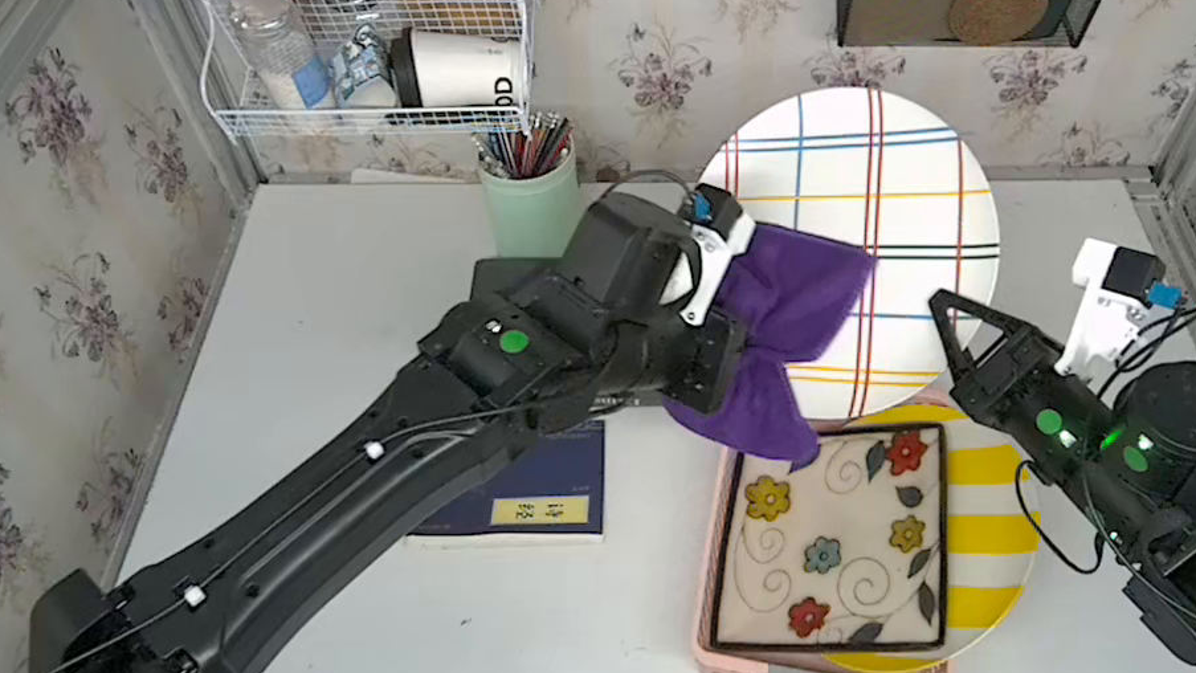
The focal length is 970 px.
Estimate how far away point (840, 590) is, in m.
0.844
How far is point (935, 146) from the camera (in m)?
0.699
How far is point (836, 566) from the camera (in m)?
0.857
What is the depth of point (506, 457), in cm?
51.8
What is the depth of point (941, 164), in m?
0.700
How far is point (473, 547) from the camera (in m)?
0.908
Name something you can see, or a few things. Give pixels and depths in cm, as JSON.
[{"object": "navy blue book", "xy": [550, 488], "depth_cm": 95.2}, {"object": "white cylindrical mug", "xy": [431, 69], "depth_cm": 96.0}, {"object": "round cork coaster", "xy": [992, 7], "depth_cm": 98.8}, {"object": "clear plastic bottle", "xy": [270, 52], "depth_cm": 93.5}]
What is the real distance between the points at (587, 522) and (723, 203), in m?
0.406
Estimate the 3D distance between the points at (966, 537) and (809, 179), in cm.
33.9
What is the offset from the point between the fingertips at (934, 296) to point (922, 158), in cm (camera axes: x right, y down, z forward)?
-0.4, -10.0, 1.7
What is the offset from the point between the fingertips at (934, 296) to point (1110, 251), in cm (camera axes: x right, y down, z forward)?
9.2, -3.1, -7.3
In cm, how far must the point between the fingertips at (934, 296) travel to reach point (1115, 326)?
12.3
